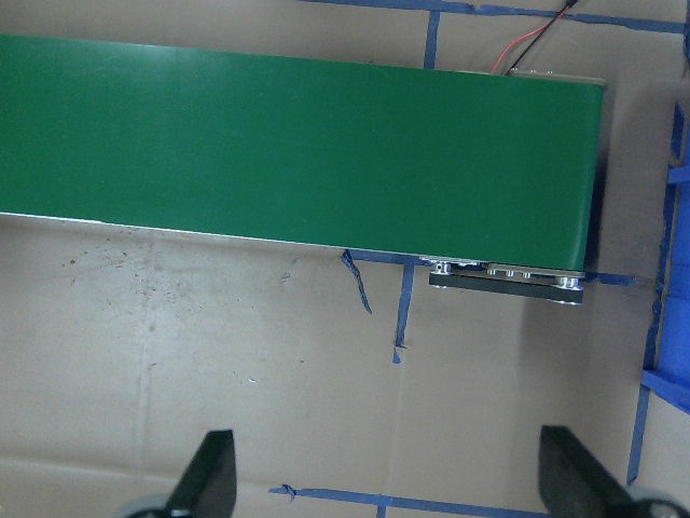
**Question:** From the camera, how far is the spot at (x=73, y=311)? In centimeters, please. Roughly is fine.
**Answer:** About 49 cm.

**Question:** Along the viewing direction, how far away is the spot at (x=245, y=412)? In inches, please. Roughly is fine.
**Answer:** About 19 in.

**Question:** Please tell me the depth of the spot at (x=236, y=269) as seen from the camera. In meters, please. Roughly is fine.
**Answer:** About 0.48 m.

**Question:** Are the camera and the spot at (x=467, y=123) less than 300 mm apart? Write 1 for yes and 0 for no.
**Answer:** 0

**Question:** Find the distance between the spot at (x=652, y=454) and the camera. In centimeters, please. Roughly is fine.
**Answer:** About 48 cm.

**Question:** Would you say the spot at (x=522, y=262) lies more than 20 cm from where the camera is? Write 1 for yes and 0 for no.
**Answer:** 1

